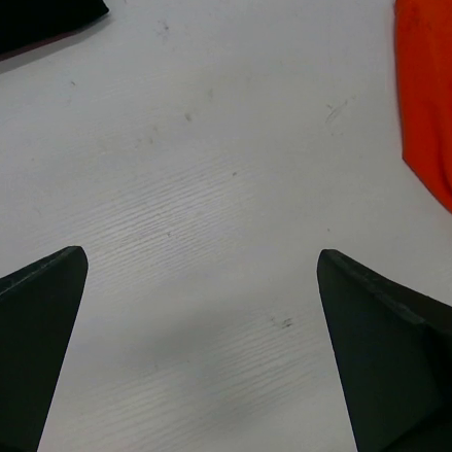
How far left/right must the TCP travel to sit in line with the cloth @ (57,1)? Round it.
Around 12 cm to the left.
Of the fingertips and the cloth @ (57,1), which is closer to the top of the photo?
The cloth @ (57,1) is closer to the top edge than the fingertips.
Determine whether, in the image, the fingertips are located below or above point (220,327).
The fingertips appear above point (220,327) in the image.
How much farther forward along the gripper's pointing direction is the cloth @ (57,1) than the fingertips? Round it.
Roughly 24 cm ahead of the tips.
